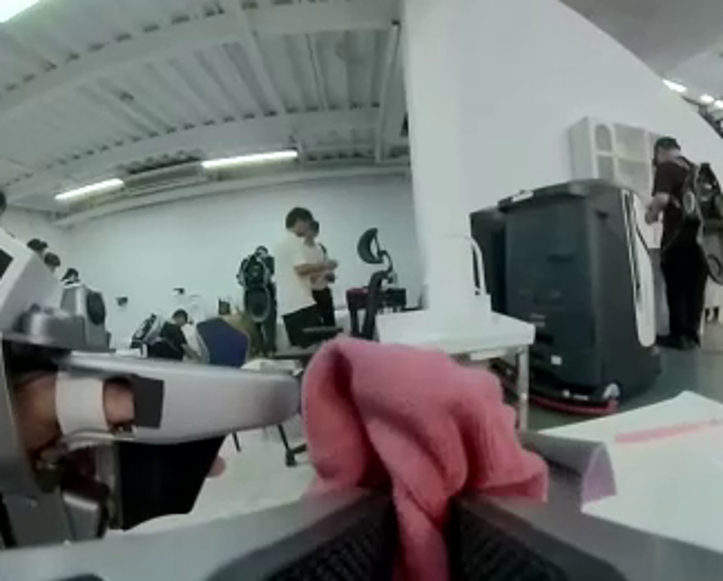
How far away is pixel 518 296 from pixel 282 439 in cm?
153.5

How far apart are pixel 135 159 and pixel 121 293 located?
7.289ft

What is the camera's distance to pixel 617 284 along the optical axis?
3.811 ft

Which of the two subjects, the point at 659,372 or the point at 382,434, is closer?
the point at 382,434

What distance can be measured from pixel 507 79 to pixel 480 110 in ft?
1.379

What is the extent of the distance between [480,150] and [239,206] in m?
3.671

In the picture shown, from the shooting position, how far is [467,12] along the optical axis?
2.232 meters

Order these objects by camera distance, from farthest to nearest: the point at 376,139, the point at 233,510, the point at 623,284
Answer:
1. the point at 376,139
2. the point at 233,510
3. the point at 623,284

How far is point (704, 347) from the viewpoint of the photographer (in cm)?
160.8

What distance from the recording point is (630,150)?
2.197 meters

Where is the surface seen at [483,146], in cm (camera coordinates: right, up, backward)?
(85.8, 108.2, -228.3)

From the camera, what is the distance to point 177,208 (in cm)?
485.9

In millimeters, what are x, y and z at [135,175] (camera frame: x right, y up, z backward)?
(-3102, 1568, -4248)

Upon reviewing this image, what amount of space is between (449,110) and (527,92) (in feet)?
4.478

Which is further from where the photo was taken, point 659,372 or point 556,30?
point 556,30

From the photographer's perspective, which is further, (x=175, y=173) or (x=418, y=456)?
(x=175, y=173)

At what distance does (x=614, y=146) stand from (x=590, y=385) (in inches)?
86.87

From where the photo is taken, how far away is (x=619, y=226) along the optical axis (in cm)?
117.4

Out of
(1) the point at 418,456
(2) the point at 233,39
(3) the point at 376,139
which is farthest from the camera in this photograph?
(3) the point at 376,139

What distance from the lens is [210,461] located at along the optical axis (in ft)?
0.535

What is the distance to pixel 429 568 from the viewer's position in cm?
8.2

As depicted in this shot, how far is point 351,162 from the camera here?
468.0cm

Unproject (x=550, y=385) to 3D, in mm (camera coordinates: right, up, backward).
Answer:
(833, -422, -1304)
